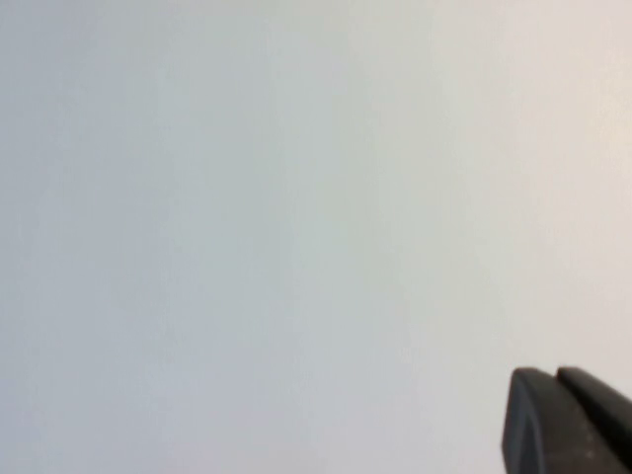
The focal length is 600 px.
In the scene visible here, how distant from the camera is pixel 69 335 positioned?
0.439 meters

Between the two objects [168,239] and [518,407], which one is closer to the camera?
[518,407]

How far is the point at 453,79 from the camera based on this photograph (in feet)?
1.405

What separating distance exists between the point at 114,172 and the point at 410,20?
0.782 feet

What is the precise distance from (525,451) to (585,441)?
0.82 inches

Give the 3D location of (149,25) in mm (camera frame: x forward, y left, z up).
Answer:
(432, 117, 162)

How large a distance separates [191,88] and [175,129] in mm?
32

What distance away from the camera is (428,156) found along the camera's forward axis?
430mm

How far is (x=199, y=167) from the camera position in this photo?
0.434 metres

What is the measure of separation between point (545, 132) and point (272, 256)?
8.42 inches

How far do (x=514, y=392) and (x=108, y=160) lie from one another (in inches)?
15.09

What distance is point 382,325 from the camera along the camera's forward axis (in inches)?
17.10

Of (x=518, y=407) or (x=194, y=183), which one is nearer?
(x=518, y=407)

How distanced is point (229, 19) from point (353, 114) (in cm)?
11.1

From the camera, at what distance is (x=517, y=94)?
1.404ft

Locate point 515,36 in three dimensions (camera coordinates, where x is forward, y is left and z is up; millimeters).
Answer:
(427, -143, 152)

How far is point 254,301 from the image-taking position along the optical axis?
43.6 cm

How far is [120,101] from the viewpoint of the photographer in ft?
1.424

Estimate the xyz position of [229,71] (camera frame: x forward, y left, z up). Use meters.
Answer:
(0.431, 0.060, 0.129)

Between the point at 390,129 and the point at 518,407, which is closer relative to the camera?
the point at 518,407

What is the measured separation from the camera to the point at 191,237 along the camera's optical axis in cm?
43.6
